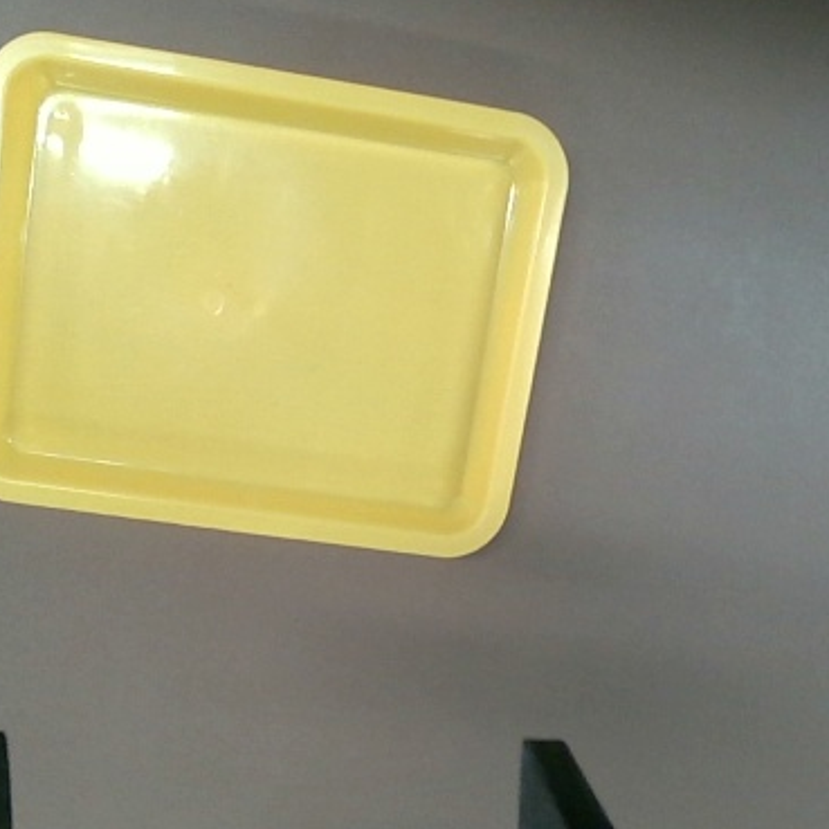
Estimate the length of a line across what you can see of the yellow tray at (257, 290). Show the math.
Physical span: about 26.7 cm
Edge pixels: (215, 528), (283, 73)
Apparent span = sqrt((283 - 215)^2 + (528 - 73)^2) = 460 px
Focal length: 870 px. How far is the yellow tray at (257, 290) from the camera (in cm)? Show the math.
Depth = focal length * physical span / apparent span = 870 * 26.7 / 460 = 50.5 cm
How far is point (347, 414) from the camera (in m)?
0.55
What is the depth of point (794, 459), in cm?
56.8
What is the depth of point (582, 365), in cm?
54.9
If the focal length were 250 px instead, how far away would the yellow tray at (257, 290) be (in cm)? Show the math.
Depth = focal length * physical span / apparent span = 250 * 26.7 / 460 = 14.5 cm
